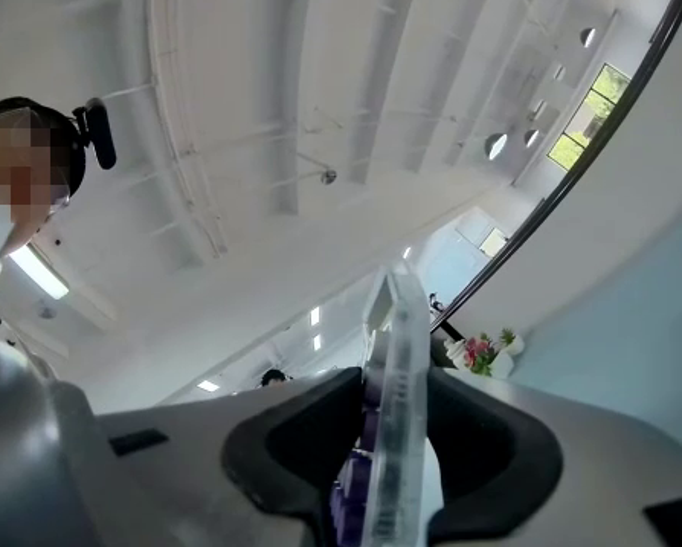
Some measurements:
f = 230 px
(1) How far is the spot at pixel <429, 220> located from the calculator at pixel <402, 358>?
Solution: 3.86 m
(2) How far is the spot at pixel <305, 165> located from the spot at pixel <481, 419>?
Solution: 3.06 m
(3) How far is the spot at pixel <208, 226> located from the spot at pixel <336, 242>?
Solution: 1.59 m
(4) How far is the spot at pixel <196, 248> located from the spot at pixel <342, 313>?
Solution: 3.52 m
